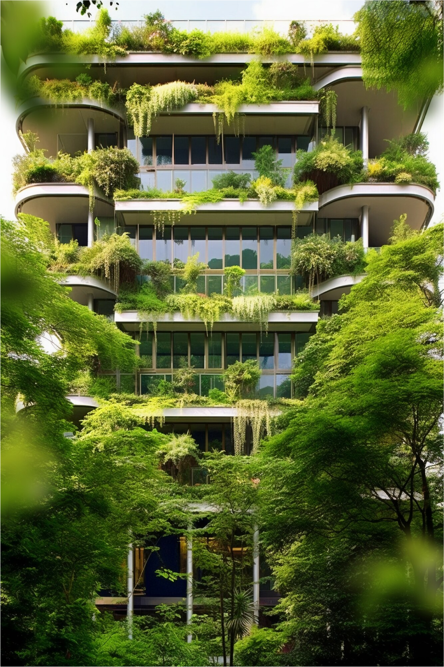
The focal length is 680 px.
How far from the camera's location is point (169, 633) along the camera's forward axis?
628 inches

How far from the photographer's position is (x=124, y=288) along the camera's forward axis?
93.7 feet

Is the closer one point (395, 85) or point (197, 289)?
point (395, 85)

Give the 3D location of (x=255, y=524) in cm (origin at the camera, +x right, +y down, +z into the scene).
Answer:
(85, 478, 1720)

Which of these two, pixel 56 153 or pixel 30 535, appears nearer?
pixel 30 535

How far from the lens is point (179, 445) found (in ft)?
80.3

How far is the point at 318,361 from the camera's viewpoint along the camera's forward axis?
2314cm

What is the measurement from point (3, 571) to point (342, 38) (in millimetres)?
26121

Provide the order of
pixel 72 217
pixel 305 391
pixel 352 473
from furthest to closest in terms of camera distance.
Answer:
pixel 72 217
pixel 305 391
pixel 352 473

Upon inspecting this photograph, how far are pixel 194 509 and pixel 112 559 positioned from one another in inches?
220

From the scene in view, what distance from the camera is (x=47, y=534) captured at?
12773mm

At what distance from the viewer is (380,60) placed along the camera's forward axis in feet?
12.0

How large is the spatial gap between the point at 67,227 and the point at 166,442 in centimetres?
1438

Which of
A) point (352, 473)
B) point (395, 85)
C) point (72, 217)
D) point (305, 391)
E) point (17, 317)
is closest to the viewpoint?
point (395, 85)

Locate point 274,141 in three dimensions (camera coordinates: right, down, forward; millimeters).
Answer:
(2352, -8656, 30828)

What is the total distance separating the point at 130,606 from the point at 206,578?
7.70 metres

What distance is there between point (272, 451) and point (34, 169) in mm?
18610

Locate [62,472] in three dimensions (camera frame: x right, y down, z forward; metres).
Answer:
(-3.15, 2.73, 13.48)

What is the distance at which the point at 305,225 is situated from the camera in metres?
30.5

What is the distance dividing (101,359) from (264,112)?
1624 centimetres

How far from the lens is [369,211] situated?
30656 mm

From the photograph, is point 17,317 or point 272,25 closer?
point 17,317

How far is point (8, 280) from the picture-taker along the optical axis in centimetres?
265
